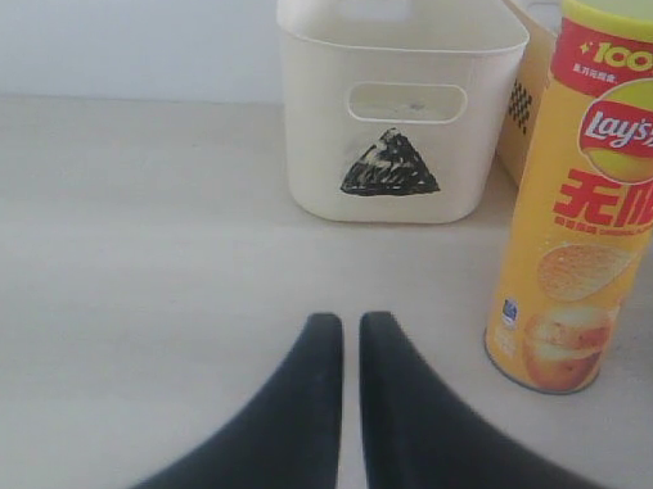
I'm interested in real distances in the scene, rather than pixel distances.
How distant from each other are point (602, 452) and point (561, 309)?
76mm

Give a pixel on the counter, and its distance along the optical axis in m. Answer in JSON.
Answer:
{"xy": [100, 254], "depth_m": 0.431}

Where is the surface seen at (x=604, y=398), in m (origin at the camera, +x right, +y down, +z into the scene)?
(0.152, 0.084, 0.347)

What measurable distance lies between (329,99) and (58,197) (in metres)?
0.227

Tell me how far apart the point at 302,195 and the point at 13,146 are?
263mm

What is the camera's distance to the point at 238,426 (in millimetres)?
77

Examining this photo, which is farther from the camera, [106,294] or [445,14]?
[445,14]

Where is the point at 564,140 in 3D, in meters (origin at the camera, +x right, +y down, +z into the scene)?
(0.100, -0.043, 0.259)

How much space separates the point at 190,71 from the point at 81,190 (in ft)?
0.648

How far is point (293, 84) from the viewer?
40.9cm

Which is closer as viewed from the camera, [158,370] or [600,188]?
[600,188]

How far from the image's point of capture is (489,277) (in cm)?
42.9

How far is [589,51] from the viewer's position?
0.233 meters

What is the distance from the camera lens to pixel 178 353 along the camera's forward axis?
0.361m

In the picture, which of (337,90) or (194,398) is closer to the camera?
(194,398)

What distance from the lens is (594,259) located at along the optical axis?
0.286 metres

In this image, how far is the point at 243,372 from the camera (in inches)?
13.83

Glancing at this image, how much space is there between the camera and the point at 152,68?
2.069ft
